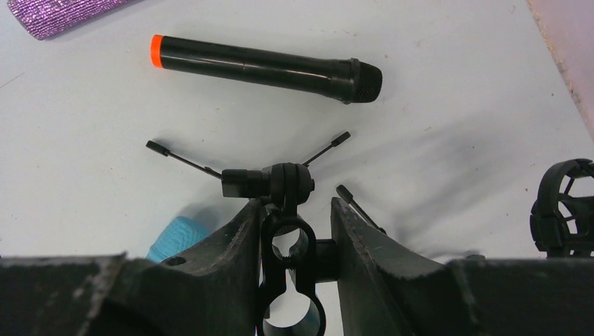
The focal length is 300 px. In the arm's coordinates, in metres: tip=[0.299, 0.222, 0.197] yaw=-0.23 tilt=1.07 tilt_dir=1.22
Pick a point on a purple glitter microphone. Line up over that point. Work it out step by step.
Purple glitter microphone: pixel (48, 17)
Going straight down, the gripper lands at: (298, 203)
Gap right in the picture ≈ -0.210 m
Gap up in the picture ≈ 0.181 m
Picture right, in the arm's axes = (cos(yaw), sin(yaw)) = (cos(-0.23), sin(-0.23)) = (0.974, -0.228)
Picture up, in the arm's axes = (-sin(yaw), cos(yaw)) = (0.228, 0.974)
Move = gap right * picture right + gap up * picture up = -0.210 * (0.974, -0.228) + 0.181 * (0.228, 0.974) = (-0.163, 0.224) m
Goal = tip + move = (0.299, 0.222) + (-0.163, 0.224) = (0.136, 0.446) m
Length of the move = sqrt((-0.163)^2 + 0.224^2) = 0.277 m
Lined up before the move (within 0.02 m)? 0.277 >= 0.02, so no
